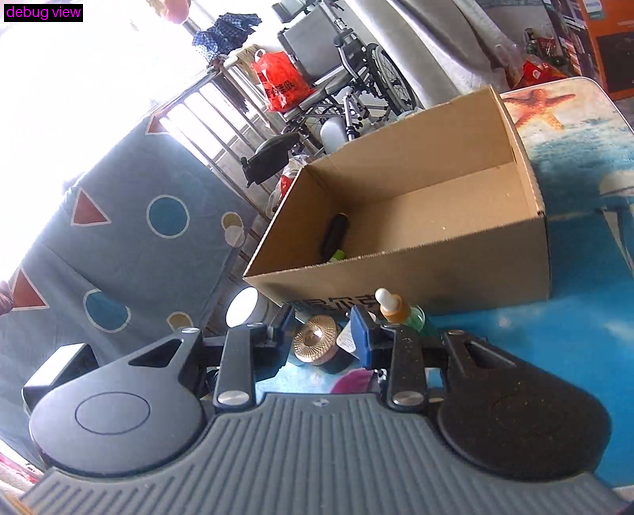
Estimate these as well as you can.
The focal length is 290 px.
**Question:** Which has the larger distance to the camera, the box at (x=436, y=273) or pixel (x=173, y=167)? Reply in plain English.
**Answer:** Pixel (x=173, y=167) is more distant.

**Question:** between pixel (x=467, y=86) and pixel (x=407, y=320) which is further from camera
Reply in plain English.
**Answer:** Pixel (x=467, y=86) is deeper.

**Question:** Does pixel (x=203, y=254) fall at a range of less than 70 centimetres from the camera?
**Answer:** no

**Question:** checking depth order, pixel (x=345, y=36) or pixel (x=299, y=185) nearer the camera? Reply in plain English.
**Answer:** Should be pixel (x=299, y=185).

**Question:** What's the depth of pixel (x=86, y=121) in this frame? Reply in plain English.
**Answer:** Its depth is about 120 centimetres.

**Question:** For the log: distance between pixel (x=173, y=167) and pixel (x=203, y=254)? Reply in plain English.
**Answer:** It's about 49 centimetres.

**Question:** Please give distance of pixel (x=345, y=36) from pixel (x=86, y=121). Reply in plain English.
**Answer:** I'd say 152 centimetres.

